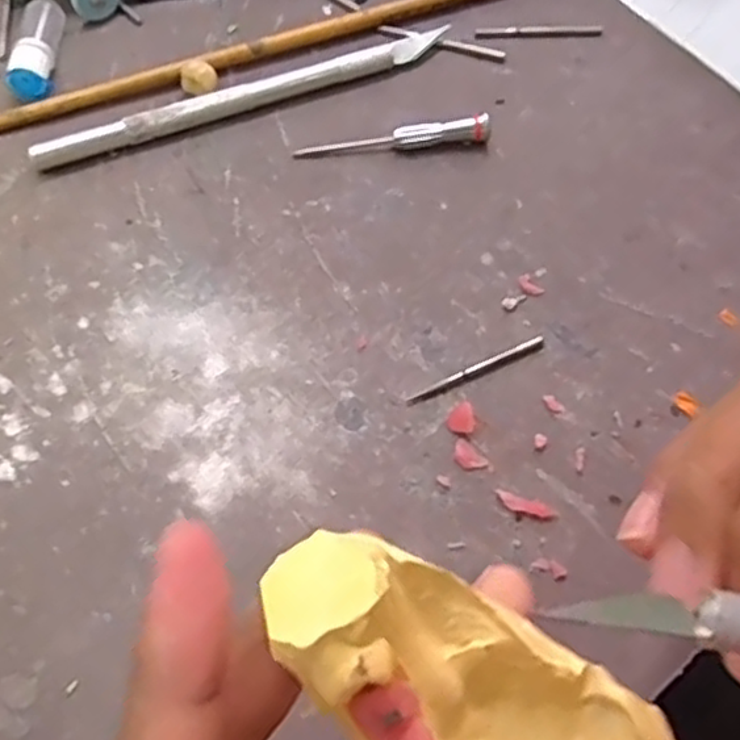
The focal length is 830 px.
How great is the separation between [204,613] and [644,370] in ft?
0.470

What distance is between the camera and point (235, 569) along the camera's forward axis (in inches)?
7.72

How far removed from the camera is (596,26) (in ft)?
0.912

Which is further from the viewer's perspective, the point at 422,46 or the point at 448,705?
the point at 422,46

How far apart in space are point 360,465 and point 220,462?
0.035 meters

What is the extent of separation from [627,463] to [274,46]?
0.554 feet

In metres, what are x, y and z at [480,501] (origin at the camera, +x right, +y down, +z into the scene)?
(0.027, 0.032, 0.206)

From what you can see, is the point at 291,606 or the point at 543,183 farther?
the point at 543,183

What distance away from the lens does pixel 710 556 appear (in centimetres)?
13.3

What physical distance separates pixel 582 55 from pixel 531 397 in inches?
5.09

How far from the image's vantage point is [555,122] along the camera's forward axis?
259 mm

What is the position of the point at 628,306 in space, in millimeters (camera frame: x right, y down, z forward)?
(73, -18, 230)

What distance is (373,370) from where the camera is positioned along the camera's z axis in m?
0.220

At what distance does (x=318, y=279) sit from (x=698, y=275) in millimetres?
109

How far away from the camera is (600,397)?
219 millimetres

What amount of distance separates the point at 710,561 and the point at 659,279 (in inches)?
4.76

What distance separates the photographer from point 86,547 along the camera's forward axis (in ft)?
0.647

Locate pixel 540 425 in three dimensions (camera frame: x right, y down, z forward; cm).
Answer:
(4.4, 1.4, 21.5)

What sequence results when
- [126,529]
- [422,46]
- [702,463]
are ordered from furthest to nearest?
1. [422,46]
2. [126,529]
3. [702,463]

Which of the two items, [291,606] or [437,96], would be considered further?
[437,96]

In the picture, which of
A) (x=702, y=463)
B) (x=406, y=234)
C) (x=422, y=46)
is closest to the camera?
(x=702, y=463)

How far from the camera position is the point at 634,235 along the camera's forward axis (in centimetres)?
24.2

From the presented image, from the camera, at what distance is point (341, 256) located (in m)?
0.235
